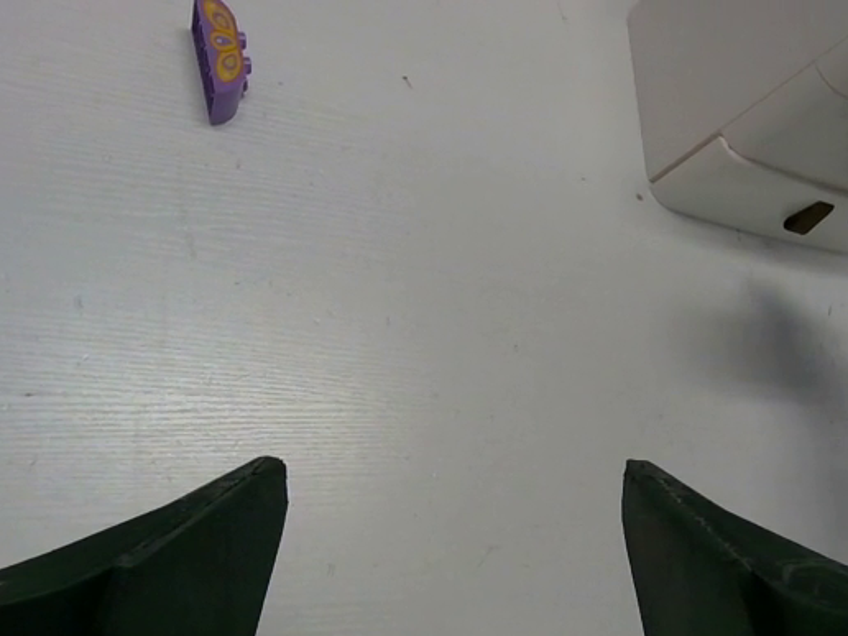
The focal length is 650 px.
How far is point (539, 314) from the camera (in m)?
0.454
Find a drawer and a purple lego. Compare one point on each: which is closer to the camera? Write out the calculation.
Drawer: pixel (718, 188), depth ≈ 50.1 cm
Purple lego: pixel (225, 66), depth ≈ 35.4 cm
Compare the depths: 35.4 < 50.1
Answer: purple lego
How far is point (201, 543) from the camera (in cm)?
10.5
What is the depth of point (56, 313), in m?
0.321
